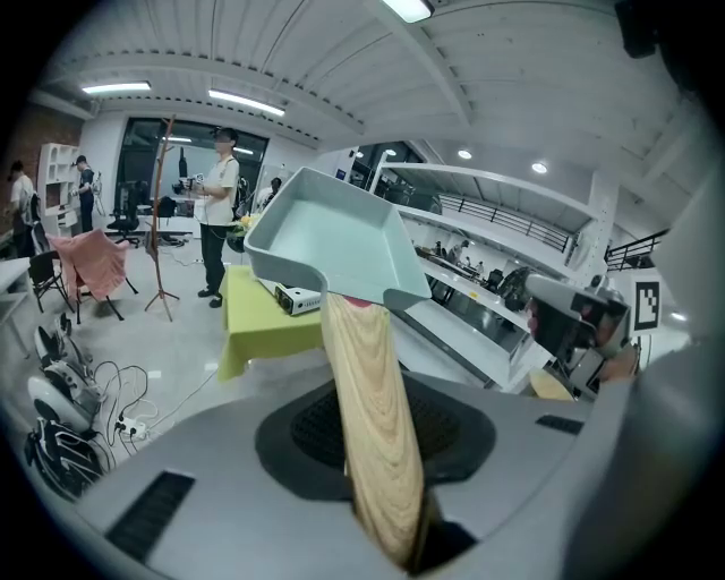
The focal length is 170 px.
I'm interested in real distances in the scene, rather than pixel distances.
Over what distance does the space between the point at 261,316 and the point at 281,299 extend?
4.38 inches

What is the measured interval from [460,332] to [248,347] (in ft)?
5.07

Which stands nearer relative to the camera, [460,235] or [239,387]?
[239,387]

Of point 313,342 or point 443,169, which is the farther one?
point 443,169

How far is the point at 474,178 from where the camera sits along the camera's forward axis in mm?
1091

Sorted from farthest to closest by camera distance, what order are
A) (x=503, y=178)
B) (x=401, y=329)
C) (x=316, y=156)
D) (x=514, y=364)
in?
(x=316, y=156), (x=401, y=329), (x=514, y=364), (x=503, y=178)

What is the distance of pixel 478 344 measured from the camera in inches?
50.56

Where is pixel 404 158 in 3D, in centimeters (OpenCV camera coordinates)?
(163.6, -527.0, 578.7)

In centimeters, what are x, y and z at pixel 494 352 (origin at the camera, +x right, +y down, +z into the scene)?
(114.3, 56.4, 123.6)

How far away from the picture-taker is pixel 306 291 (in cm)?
71.8

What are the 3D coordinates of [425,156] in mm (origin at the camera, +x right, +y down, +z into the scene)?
(2490, -5393, 5728)

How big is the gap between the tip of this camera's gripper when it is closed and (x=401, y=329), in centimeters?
204.5

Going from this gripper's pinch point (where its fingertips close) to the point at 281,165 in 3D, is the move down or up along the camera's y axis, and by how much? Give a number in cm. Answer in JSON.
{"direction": "up", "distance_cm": 276.6}

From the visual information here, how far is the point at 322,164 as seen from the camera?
397.6cm

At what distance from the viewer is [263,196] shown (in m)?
2.52

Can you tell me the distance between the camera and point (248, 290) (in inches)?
28.11

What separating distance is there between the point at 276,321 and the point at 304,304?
0.424 ft

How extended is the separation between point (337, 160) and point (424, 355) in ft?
17.09

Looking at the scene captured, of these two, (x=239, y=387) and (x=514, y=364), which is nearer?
(x=239, y=387)

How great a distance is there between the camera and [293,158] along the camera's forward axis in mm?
3457

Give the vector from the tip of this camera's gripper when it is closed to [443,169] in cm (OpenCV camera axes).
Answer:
(64.4, -103.9, 105.4)

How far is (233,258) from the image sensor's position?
102.30 inches

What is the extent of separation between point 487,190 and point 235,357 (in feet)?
6.63

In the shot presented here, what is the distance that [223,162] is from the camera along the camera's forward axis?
1.07 metres

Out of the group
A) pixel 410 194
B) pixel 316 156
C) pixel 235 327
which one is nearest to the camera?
pixel 235 327

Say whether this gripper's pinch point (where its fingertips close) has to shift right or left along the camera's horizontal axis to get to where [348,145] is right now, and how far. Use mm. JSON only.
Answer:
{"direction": "left", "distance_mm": 344}

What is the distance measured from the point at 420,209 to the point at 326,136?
139.76 inches
